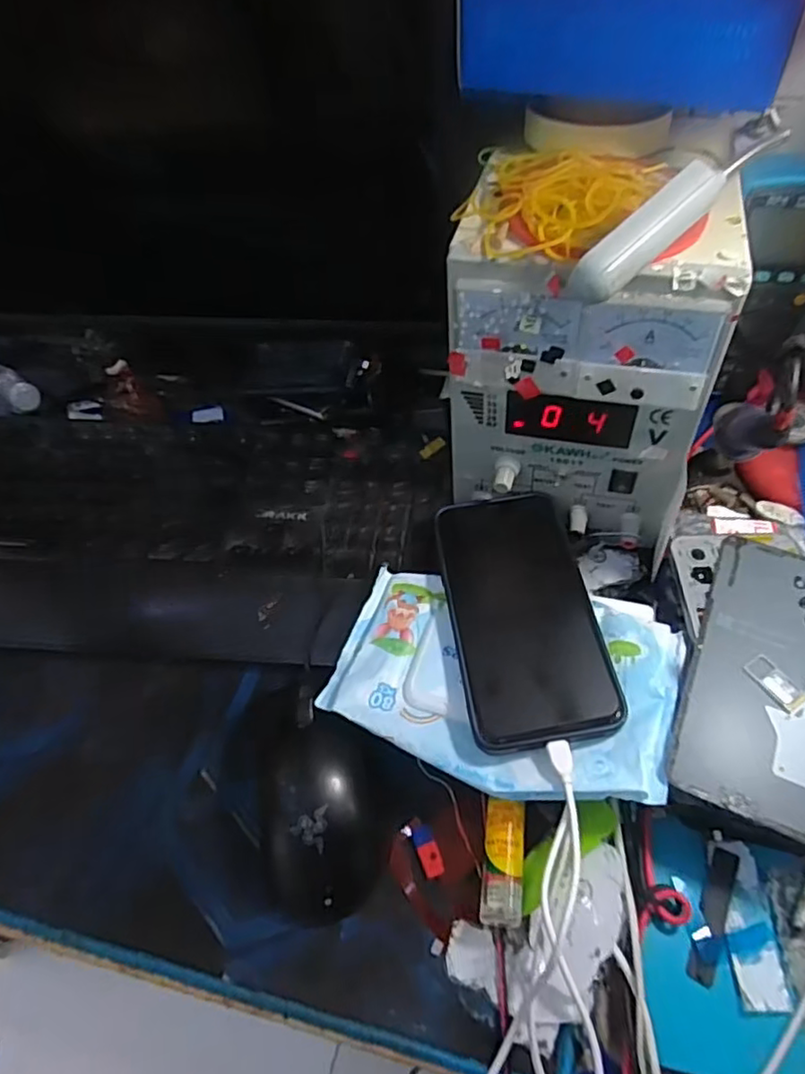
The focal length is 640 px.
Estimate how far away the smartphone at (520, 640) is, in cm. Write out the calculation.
Edge pixels: (505, 496), (554, 741)
Physical span across the line of sight ≈ 14.5 cm
Apparent span = √((554 - 505)² + (741 - 496)²) = 250 px
Distance = focal length × physical span / apparent span = 640 × 14.5 / 250 = 37.1 cm
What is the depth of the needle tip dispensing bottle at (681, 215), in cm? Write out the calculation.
Edge pixels: (576, 300), (773, 130)
Physical span across the line of sight ≈ 11.2 cm
Apparent span = √((773 - 576)² + (300 - 130)²) = 260 px
Distance = focal length × physical span / apparent span = 640 × 11.2 / 260 = 27.6 cm
